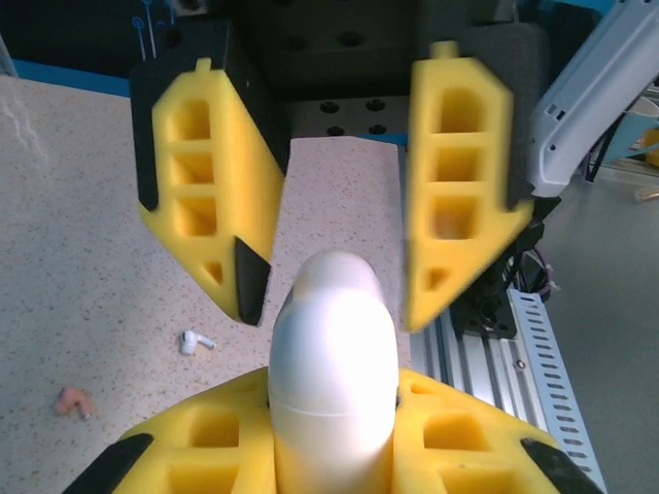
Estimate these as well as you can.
Estimate the camera's range to the counter @ (82,206). Use centimeters.
47.4 cm
Is the spot at pixel (512,403) in excess of 22 cm from the lens? True or false?
True
Which lies at a shorter distance from the camera: the white case @ (335,329) or the pink earbud @ (72,401)?
The white case
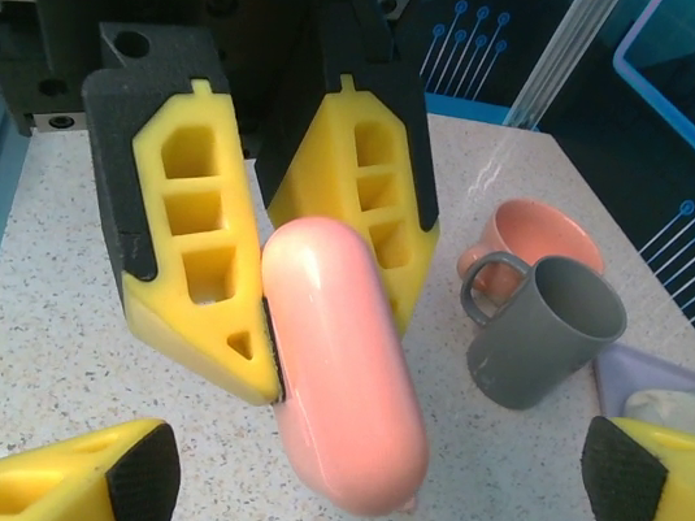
Estimate the camera's range to the case @ (346,381). Use centimeters.
8.9 cm
Is the spot at pixel (179,237) in excess of 20 cm from the lens? True or false?
False
Which lies at a shorter distance from the camera: the spot at pixel (391,208) or the spot at pixel (639,277)?
The spot at pixel (391,208)
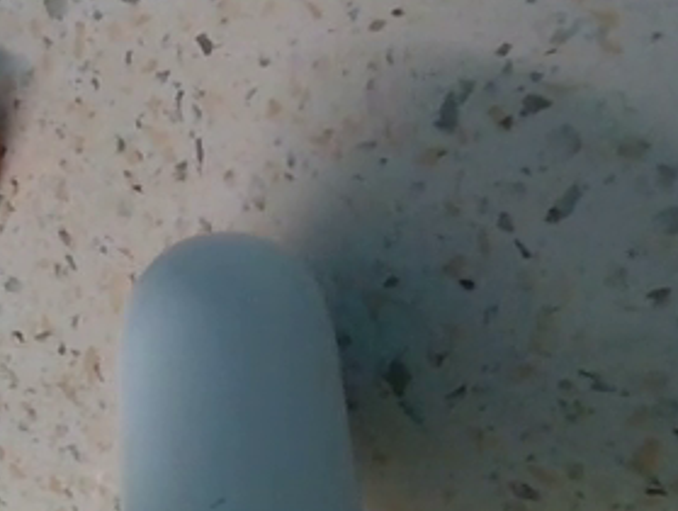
Estimate the camera's range to the case @ (229,485). Use centimeters.
7.7 cm
Is the spot at pixel (20,83) in excess of 6 cm from the lens? True or false?
True
Which lies at a shorter distance from the camera: the spot at pixel (115,441) or the spot at pixel (307,13)?
The spot at pixel (307,13)
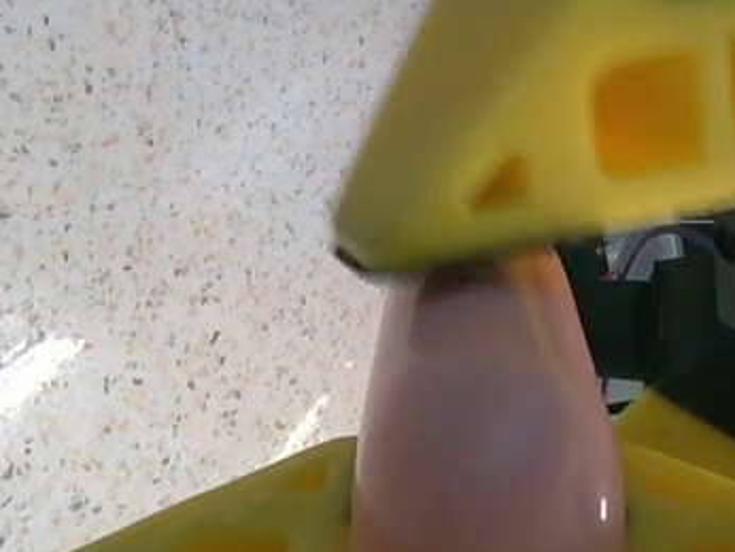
Estimate the camera's range to the pink charging case @ (487,466). Use centimeters.
5.9 cm
Is the spot at pixel (474,334) in excess of 10 cm from the lens? True or false?
False
Which lies at a shorter distance from the camera: the spot at pixel (695,480) or the spot at pixel (52,181)?
The spot at pixel (695,480)
